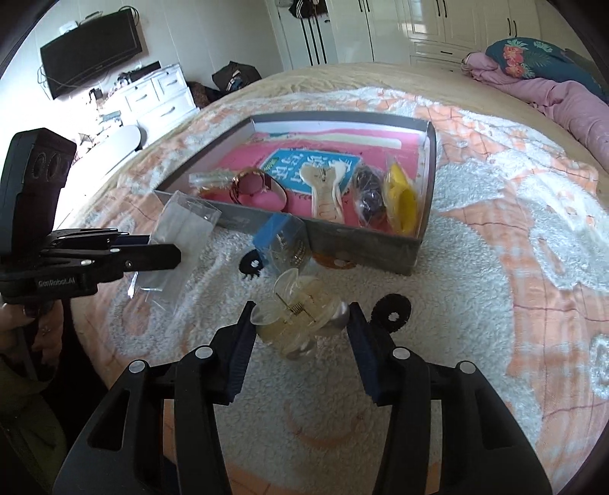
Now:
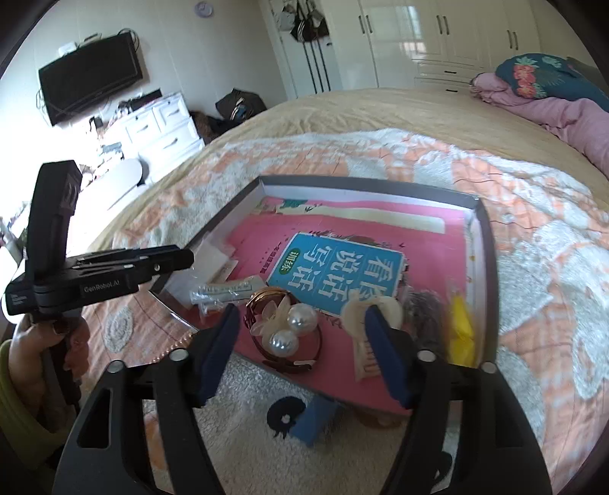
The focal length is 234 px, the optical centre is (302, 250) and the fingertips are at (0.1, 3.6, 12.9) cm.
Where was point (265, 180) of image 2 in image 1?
[255, 119]
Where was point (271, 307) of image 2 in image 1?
[251, 182]
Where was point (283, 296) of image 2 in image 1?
[260, 175]
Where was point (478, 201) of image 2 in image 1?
[428, 124]
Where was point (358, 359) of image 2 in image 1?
[314, 205]
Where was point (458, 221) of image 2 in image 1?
[414, 141]
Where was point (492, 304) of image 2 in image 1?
[431, 181]
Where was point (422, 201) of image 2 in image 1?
[383, 126]
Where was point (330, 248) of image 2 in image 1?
[302, 155]
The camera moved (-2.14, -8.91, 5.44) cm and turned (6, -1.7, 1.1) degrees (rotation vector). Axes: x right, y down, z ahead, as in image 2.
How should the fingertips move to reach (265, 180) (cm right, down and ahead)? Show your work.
Match in image 1: (255, 119)
Lens distortion: too large to triangulate
Depth: about 33.4 cm
Right of the camera: about -5.6 cm
Down from the camera: about -10.4 cm
From the fingertips = (right, down, depth) - fingertips = (-5.6, -10.4, 33.4) - (0.1, 3.6, 12.9) = (-5.7, -14.0, 20.5) cm
Between the fingers? no
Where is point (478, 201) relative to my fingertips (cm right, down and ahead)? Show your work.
Match in image 1: (428, 124)
Lens distortion: too large to triangulate
Depth: about 19.8 cm
Right of the camera: about 19.2 cm
Down from the camera: about -5.4 cm
From the fingertips = (right, down, depth) - fingertips = (19.2, -5.4, 19.8) - (0.1, 3.6, 12.9) = (19.1, -9.0, 6.9) cm
Between the fingers? no
